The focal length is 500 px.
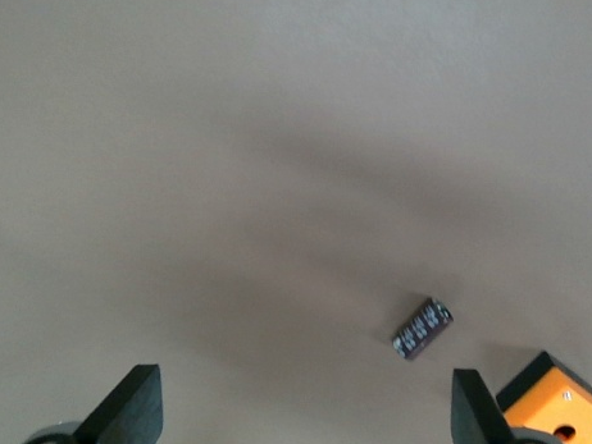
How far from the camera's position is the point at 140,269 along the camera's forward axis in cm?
53.8

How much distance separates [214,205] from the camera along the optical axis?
503mm

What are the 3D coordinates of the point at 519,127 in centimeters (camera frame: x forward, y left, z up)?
(43.4, -20.5, 8.7)

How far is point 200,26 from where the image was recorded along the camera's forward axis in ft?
1.483

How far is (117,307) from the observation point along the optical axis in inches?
21.89

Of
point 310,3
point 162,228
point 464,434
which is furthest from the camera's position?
point 162,228

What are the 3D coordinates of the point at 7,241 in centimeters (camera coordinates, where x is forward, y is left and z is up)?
(55.1, 30.2, -2.0)

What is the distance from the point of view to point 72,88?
1.603 feet

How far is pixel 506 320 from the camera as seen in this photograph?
19.44 inches

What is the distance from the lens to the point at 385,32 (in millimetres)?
428

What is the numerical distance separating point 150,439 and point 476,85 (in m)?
0.394

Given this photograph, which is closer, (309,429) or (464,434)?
(464,434)

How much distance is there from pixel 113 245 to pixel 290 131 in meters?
0.223

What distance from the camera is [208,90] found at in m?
0.469

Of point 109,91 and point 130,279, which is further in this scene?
point 130,279

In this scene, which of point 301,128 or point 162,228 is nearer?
point 301,128

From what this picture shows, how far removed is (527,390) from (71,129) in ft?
1.711

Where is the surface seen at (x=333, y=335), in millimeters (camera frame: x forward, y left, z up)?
(528, -41, -120)

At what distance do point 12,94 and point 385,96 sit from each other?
35.9cm

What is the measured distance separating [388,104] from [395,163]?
0.056 m

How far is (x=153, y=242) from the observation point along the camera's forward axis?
0.526m

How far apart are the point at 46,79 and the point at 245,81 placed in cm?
19.3

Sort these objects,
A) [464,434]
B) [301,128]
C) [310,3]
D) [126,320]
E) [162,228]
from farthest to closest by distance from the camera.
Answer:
[126,320]
[162,228]
[301,128]
[310,3]
[464,434]
